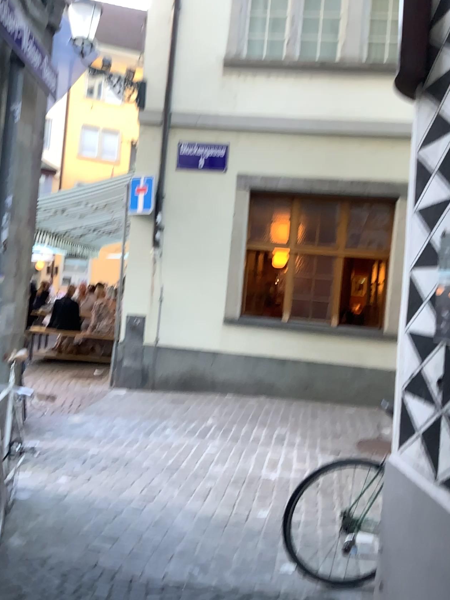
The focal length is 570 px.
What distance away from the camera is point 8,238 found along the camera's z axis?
3.38m

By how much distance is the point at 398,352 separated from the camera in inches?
99.5

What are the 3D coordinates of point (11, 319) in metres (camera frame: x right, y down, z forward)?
(-1.30, 0.12, 3.52)

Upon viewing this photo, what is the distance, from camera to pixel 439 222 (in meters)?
2.20

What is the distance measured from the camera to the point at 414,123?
2537 mm

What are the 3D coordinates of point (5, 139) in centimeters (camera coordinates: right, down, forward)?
(-127, -93, 331)

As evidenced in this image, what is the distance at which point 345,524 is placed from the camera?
10.7ft

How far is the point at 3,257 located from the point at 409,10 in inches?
98.0

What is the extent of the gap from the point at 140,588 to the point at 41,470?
183 centimetres

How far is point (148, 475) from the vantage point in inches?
174

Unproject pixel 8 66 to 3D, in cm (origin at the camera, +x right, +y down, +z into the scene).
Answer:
(-124, -134, 326)

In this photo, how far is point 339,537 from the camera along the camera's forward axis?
3.41 meters

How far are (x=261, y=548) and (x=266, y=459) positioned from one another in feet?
5.25

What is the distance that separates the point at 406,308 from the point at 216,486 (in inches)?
95.5

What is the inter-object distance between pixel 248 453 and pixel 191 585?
225 centimetres

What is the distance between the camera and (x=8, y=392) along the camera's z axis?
2855 mm

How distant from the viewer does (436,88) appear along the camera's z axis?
2311 mm

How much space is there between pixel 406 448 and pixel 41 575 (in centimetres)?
179
